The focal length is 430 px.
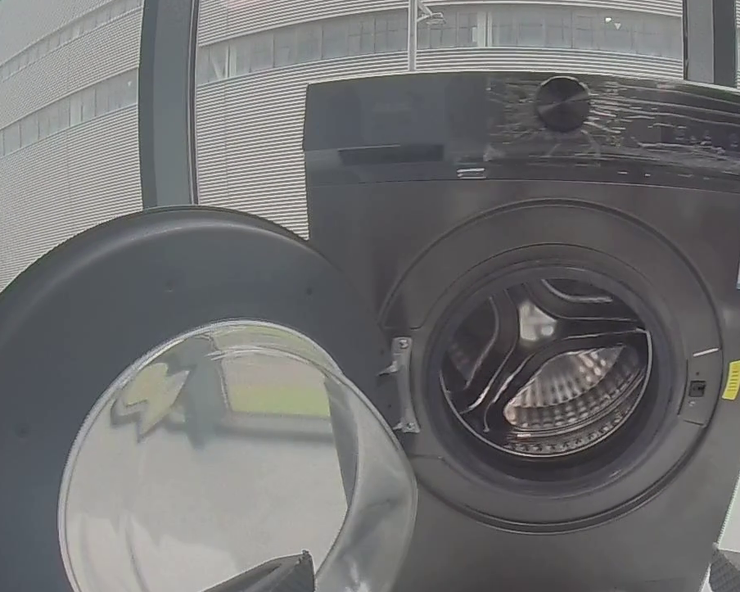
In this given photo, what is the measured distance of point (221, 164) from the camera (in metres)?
1.295

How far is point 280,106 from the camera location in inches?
47.30

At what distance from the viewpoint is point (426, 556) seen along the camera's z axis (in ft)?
1.908

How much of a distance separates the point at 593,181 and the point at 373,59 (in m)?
0.886

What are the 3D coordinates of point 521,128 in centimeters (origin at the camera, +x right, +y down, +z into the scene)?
(14.9, -18.0, 41.6)

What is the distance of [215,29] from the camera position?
4.005ft

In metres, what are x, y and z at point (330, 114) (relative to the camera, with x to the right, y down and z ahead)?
(-0.052, -0.207, 0.486)

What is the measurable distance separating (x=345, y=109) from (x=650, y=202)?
35.6 centimetres

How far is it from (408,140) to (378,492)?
36.6 cm

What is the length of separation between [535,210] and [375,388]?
0.262m

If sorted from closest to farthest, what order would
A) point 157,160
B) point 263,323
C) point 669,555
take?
1. point 263,323
2. point 669,555
3. point 157,160

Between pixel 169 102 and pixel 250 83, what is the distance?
241mm

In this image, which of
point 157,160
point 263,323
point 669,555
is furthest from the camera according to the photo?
point 157,160

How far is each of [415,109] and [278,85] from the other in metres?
0.890

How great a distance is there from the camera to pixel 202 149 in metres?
1.304

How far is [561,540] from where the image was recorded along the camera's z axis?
507 millimetres

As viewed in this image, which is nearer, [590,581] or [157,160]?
[590,581]

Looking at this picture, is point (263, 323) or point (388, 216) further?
point (388, 216)

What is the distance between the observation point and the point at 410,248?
48.8 centimetres

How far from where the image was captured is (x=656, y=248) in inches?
15.72

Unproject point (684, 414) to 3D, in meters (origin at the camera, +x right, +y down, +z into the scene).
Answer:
(0.392, 0.148, 0.425)

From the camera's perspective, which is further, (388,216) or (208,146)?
(208,146)

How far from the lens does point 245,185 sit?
128.2 cm
